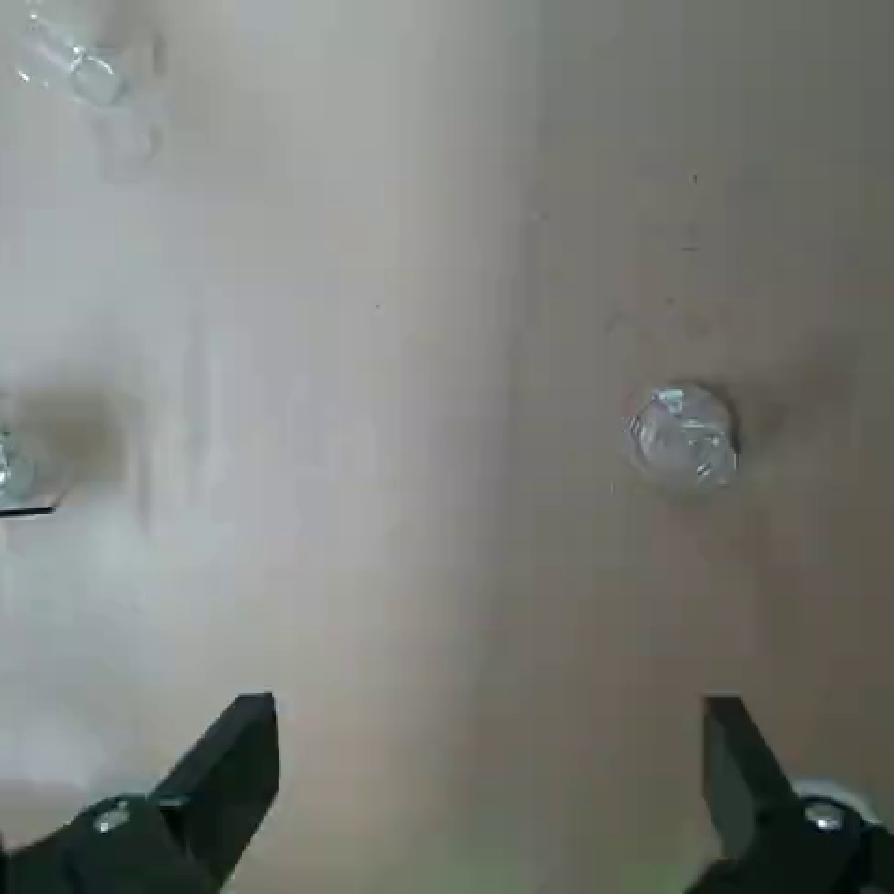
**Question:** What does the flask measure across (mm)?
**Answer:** 84 millimeters

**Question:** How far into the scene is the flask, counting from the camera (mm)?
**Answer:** 599 millimeters

